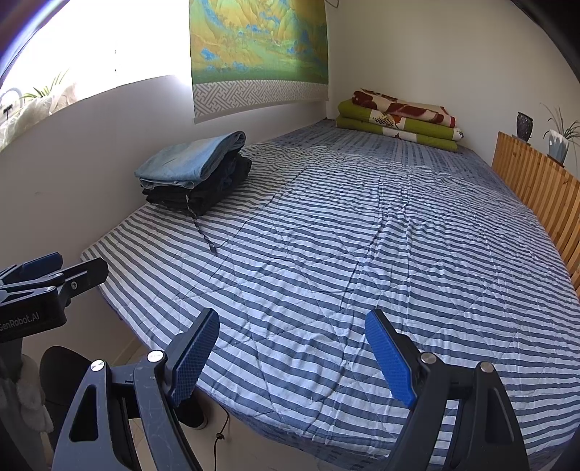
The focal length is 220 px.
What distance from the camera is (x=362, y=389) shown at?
20.5 centimetres

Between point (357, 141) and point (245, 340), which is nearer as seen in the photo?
point (245, 340)

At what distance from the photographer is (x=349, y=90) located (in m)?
1.46

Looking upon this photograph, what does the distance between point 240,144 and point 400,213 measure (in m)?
0.47

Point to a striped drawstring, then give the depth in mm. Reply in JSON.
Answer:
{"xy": [203, 232], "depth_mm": 455}

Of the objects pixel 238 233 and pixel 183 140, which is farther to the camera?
pixel 183 140

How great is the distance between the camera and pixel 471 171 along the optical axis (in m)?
0.81

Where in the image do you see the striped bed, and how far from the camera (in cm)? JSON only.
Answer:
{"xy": [363, 254], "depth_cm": 38.2}

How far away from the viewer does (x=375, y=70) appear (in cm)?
125.0

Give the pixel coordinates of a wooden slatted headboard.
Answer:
(544, 192)

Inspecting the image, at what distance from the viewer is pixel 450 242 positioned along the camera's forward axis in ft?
1.30

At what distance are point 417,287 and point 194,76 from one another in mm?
871

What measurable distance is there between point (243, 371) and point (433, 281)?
322 millimetres

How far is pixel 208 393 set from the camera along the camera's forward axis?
0.21 m

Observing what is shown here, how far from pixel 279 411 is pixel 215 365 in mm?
95

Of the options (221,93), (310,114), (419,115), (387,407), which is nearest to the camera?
(387,407)

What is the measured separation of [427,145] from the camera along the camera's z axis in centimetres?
111.7

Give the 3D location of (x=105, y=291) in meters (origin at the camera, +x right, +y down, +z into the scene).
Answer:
(-0.367, 0.079, 0.325)

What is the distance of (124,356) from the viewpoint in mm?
632

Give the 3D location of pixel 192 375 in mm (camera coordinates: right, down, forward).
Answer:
(-41, 52, 77)
